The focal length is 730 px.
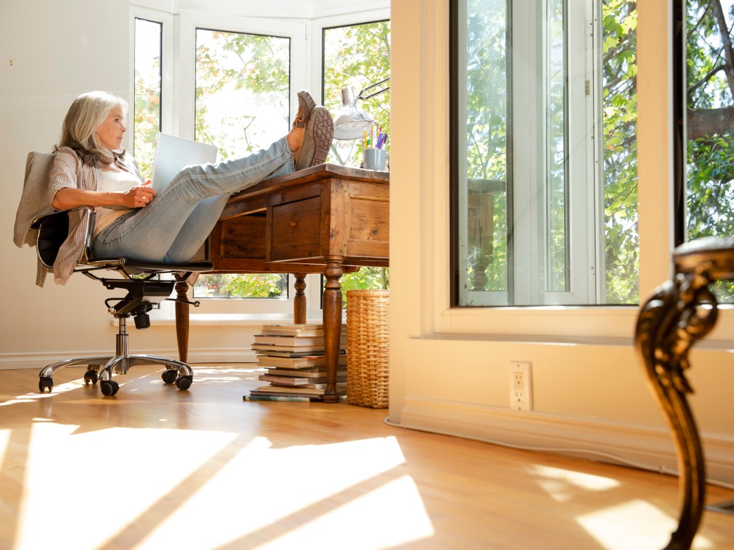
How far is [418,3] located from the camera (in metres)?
2.02

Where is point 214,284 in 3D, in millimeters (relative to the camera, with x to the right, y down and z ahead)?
(-922, 56, 4442)

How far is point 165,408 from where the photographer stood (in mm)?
2314

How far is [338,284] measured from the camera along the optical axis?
239 centimetres

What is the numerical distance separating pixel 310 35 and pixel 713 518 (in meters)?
4.07

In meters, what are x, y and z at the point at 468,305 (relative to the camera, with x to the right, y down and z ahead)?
(0.27, 0.08, 1.91)

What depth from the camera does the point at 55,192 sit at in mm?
2674

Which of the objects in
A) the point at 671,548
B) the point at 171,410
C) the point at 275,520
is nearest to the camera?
the point at 671,548

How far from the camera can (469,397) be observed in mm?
1787

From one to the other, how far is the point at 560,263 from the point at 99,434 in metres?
1.24

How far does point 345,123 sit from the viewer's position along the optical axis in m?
2.80

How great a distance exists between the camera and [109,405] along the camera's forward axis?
240 centimetres

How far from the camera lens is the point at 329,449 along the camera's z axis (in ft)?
5.32

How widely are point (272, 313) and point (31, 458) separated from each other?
2908 millimetres

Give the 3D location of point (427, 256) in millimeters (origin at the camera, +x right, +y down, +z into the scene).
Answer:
(164, -51, 1976)

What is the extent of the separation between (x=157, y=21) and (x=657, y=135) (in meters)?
3.70

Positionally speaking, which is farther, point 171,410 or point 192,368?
point 192,368

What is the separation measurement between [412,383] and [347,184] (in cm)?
71

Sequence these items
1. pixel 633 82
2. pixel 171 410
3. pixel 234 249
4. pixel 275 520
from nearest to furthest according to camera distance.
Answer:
pixel 275 520
pixel 633 82
pixel 171 410
pixel 234 249

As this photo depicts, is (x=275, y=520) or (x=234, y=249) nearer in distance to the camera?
(x=275, y=520)

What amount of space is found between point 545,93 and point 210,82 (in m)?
2.99

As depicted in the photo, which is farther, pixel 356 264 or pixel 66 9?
pixel 66 9

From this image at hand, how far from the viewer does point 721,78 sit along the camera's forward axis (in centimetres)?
149
